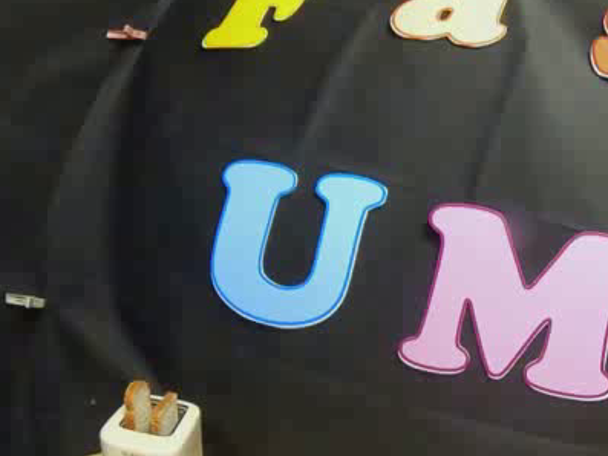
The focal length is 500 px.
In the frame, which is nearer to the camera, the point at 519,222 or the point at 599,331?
the point at 599,331

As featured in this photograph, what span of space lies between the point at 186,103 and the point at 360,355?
0.721 metres

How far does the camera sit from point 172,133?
3.533ft

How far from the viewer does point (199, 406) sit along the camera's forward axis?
0.924m

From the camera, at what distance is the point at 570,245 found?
0.697 meters

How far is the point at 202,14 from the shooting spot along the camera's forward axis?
115.5 centimetres

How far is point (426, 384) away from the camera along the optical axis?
0.747 m

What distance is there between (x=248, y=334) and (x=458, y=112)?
0.572m

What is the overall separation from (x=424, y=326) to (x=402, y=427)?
0.643 feet

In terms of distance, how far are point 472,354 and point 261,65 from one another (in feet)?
2.546

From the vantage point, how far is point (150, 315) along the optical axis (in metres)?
1.007

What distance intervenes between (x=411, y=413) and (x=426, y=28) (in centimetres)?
79.8

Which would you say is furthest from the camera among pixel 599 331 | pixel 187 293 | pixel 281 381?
pixel 187 293

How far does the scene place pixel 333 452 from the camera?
2.600ft

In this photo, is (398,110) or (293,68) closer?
(398,110)

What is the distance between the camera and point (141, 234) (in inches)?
41.46

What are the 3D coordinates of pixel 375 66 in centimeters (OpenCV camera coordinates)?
(10.8, -34.6, 91.2)

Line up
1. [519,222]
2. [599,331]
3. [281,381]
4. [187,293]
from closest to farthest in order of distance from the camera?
[599,331], [519,222], [281,381], [187,293]

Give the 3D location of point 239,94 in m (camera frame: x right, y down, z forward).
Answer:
(-0.159, -0.310, 1.024)

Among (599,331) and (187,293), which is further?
(187,293)

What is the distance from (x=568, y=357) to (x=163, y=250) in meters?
0.803

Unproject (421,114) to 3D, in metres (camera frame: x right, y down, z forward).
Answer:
(0.191, -0.229, 0.850)

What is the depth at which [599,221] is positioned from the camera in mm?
688
